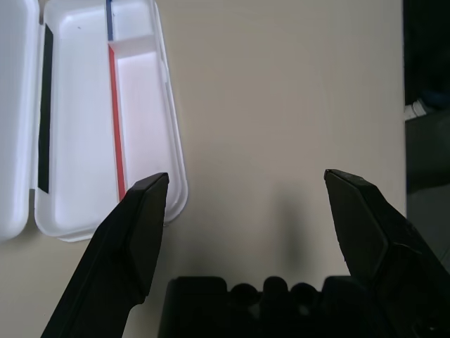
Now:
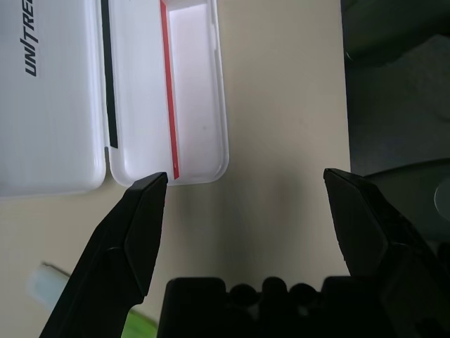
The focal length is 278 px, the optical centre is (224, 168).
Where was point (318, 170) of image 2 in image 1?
hidden
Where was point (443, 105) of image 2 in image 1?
hidden
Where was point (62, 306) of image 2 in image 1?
on the gripper
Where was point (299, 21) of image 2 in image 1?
[361, 125]
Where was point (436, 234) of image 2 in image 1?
out of view
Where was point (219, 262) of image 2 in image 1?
out of view
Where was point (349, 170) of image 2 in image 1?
hidden
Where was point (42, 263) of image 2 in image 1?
out of view
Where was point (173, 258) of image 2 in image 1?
out of view
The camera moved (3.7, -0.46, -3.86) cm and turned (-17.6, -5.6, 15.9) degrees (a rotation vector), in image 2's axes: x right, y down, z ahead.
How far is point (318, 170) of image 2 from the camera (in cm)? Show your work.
In image 1: hidden, so can't triangulate
Estimated depth ≈ 18.6 cm
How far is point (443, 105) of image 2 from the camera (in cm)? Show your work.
In image 1: hidden, so can't triangulate
Estimated depth ≈ 80.5 cm
